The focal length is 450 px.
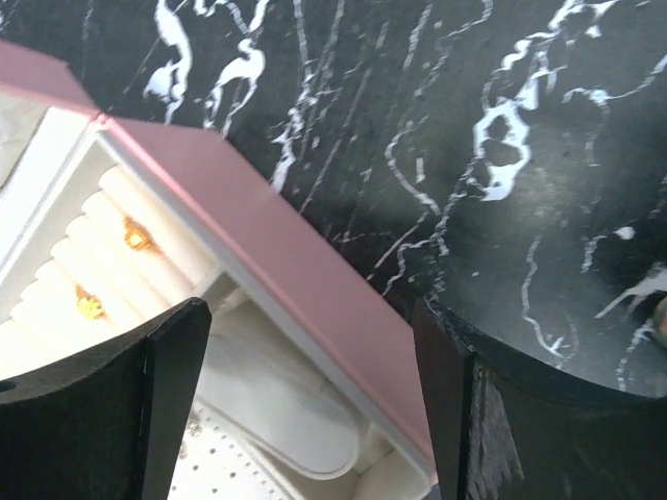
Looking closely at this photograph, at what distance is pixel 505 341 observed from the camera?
0.213 metres

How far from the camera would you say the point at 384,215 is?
8.57 inches

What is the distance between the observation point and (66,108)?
150 millimetres

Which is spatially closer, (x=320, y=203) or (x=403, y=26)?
(x=403, y=26)

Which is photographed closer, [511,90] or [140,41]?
[511,90]

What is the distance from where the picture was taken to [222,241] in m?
0.151

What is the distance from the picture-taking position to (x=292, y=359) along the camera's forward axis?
15.2 centimetres

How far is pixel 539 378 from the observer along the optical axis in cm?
7.7

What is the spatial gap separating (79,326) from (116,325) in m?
0.019

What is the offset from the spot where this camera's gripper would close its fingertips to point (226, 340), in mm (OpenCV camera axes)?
(-28, 12, 5)

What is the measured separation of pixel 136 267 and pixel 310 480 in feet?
0.351

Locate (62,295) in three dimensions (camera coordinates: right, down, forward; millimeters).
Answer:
(-117, 19, 192)

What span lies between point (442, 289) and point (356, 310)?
0.051 metres

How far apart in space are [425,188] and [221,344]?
116 millimetres

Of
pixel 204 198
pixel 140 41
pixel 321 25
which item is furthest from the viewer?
pixel 140 41

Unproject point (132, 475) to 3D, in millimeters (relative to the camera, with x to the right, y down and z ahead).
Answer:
(-40, 46, 90)

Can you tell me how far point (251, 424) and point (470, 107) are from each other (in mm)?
158

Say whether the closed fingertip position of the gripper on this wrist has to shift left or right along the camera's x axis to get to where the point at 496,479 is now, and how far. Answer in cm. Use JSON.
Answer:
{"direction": "right", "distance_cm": 3.6}

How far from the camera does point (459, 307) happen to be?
216 millimetres

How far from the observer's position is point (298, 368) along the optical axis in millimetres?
151

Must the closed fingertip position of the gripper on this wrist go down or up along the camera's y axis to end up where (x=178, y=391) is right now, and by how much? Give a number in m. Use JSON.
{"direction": "down", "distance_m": 0.018}

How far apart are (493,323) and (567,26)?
131mm

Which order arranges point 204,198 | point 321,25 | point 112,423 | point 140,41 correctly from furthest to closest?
point 140,41, point 321,25, point 204,198, point 112,423

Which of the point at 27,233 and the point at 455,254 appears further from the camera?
the point at 455,254

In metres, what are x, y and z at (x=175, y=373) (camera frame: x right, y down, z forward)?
(-0.041, 0.032, 0.115)

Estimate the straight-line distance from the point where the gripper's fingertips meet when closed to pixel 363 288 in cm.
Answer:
7.2

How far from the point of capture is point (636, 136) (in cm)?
18.4
